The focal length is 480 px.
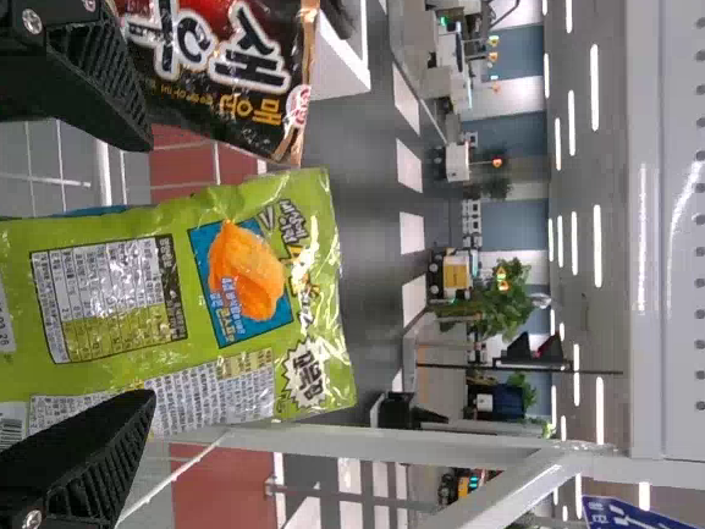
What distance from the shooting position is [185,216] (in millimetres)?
253

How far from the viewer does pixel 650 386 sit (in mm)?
245

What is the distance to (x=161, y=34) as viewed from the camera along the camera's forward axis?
246 mm

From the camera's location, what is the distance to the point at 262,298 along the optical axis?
0.905ft

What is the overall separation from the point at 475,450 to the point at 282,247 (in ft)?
0.53

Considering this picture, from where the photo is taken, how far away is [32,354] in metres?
0.23

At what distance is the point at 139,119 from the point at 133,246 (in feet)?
0.36

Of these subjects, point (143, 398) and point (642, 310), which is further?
point (642, 310)

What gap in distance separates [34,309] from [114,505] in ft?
0.46

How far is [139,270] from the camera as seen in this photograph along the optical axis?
23.9cm

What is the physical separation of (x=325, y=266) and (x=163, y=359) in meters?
0.11

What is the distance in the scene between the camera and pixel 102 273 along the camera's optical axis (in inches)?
9.12

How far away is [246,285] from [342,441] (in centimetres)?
11.6

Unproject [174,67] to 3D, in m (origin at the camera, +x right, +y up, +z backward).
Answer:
(-0.095, 0.105, -0.254)

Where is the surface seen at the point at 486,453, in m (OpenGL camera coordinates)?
(0.077, -0.108, -0.274)

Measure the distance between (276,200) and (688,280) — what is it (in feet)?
0.74

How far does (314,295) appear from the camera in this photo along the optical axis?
305mm

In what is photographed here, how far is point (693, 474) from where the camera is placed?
24.5cm

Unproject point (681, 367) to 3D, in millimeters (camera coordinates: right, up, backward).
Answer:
(163, -51, -239)

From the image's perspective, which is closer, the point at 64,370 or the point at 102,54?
the point at 102,54
